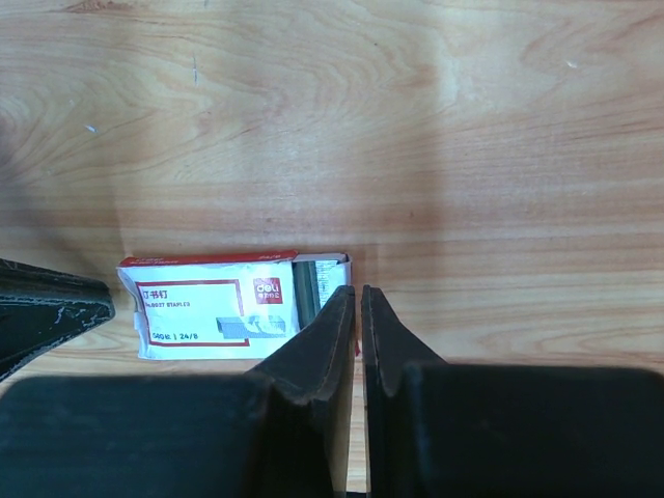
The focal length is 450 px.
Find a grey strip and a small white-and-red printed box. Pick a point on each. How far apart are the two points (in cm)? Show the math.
Grey strip: pixel (307, 288), depth ≈ 15.6 cm
Small white-and-red printed box: pixel (214, 309), depth ≈ 16.1 cm
Difference across the image ≈ 3.6 cm
Depth difference = 16.1 - 15.6 = 0.5 cm
Straight-line distance = sqrt(difference across the image^2 + depth difference^2) = sqrt(3.6^2 + 0.5^2) = 3.6 cm
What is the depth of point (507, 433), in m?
0.031
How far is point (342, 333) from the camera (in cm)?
10.2
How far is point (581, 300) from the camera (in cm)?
15.7
